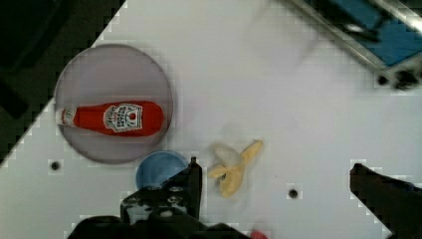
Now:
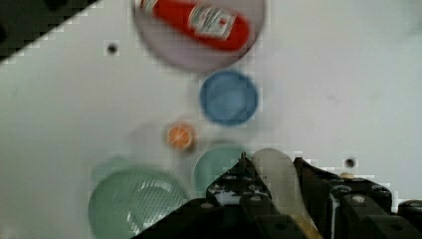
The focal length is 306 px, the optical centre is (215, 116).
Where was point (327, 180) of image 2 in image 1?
on the gripper
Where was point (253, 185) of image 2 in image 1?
on the gripper
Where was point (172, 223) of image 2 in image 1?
on the gripper
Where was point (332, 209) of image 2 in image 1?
on the gripper
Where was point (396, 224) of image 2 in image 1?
on the gripper
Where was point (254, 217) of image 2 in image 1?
on the gripper
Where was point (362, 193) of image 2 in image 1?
on the gripper
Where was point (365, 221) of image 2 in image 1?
on the gripper
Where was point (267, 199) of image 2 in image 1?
on the gripper
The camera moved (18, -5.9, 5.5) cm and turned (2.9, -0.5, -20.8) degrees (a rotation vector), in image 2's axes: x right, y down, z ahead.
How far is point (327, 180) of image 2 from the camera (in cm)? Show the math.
Match in image 1: it moves with the camera, so can't triangulate
Estimated depth ≈ 13.1 cm
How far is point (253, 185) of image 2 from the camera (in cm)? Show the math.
Match in image 1: it moves with the camera, so can't triangulate
Estimated depth ≈ 12.4 cm
